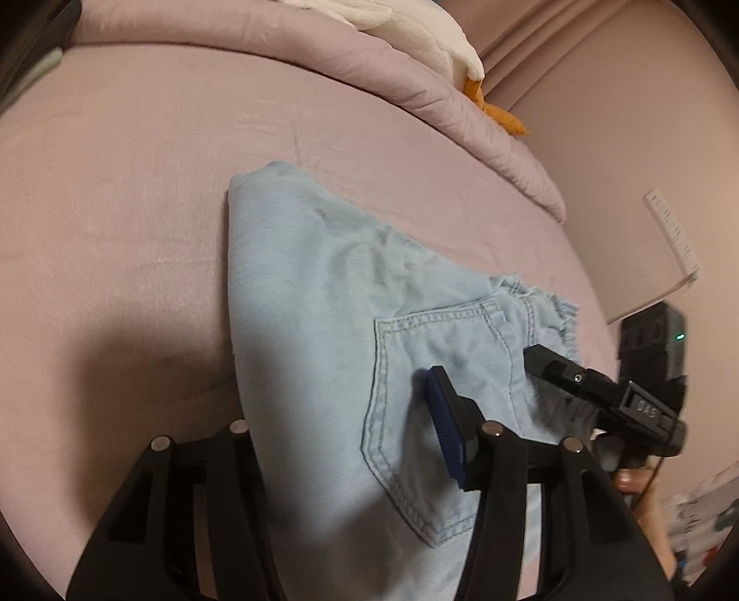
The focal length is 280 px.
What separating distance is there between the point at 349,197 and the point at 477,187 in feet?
0.876

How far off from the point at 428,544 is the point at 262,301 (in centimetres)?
11.7

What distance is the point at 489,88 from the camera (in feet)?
3.359

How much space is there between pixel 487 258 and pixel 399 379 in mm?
209

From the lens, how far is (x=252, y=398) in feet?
0.270

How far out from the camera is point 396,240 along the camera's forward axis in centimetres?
15.0

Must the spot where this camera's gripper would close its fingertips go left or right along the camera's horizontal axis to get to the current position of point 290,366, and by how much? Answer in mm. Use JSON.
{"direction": "left", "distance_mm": 26}

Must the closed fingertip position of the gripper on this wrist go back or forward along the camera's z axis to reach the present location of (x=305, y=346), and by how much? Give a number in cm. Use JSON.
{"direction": "back", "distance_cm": 3.6}

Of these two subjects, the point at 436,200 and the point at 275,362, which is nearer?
the point at 275,362

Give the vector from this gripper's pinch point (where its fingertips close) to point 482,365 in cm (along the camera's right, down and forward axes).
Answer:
(6.2, 0.0, 1.5)

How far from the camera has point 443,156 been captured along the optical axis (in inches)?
13.99

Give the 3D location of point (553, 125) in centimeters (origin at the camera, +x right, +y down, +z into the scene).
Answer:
(89.0, -86.3, 97.0)

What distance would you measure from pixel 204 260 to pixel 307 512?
0.359 ft

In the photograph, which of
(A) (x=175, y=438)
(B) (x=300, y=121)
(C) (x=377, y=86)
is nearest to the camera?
(A) (x=175, y=438)

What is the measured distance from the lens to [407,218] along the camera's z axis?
0.736ft

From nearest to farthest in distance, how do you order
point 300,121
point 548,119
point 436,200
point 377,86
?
point 300,121 < point 436,200 < point 377,86 < point 548,119

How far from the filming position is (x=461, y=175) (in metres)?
0.356

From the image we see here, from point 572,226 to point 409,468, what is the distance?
130.0cm

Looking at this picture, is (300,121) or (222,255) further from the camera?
(300,121)

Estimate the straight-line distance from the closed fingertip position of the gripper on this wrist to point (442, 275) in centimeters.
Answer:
7.0

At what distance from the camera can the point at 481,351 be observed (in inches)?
5.88

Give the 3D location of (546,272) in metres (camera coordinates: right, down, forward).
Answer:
(0.273, -0.047, 0.381)

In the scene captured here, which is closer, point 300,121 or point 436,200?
point 300,121

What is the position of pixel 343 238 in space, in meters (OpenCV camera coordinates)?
(-0.013, -0.030, 0.132)

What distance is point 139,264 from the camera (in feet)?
0.301

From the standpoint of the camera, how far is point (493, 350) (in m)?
0.154

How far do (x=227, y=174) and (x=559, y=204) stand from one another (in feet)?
2.850
